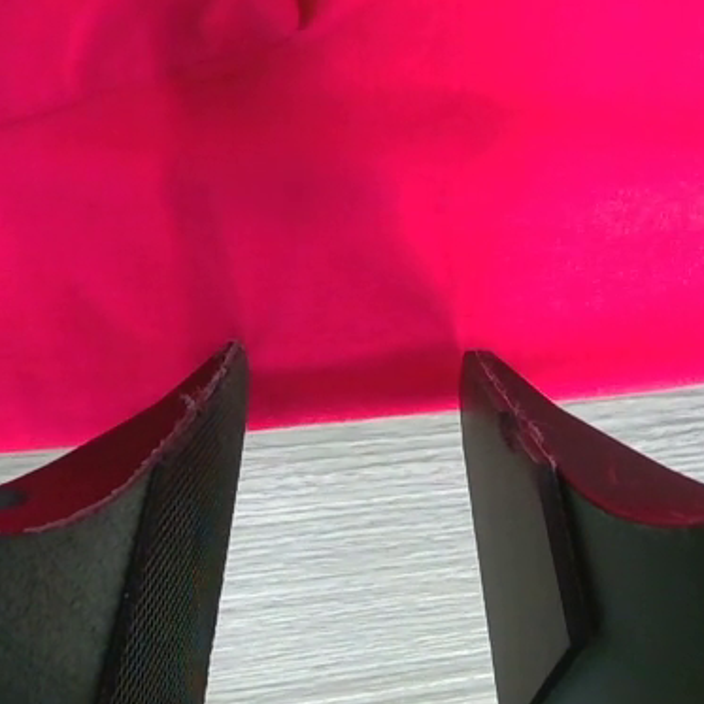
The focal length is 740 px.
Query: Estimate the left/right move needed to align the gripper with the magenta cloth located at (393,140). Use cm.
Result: Around 0.7 cm right.
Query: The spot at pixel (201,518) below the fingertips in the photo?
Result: Yes.
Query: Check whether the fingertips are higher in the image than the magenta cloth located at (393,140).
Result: No.
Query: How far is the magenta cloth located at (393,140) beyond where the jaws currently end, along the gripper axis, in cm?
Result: 2.4 cm or so.
